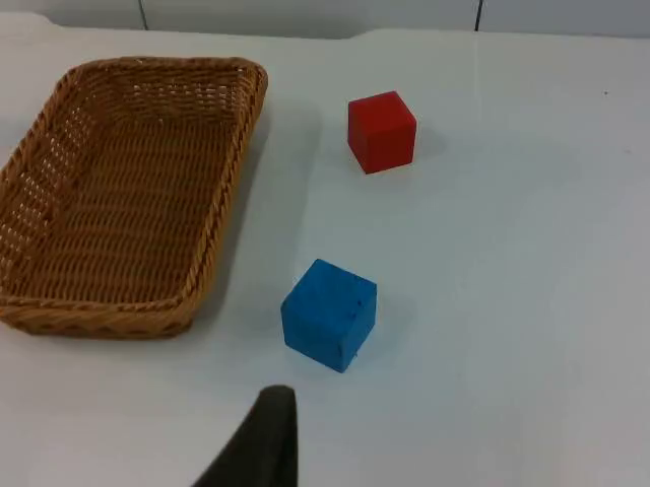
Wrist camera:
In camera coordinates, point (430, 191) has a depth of 56 cm.
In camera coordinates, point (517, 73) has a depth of 67 cm.
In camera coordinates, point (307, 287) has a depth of 43 cm.
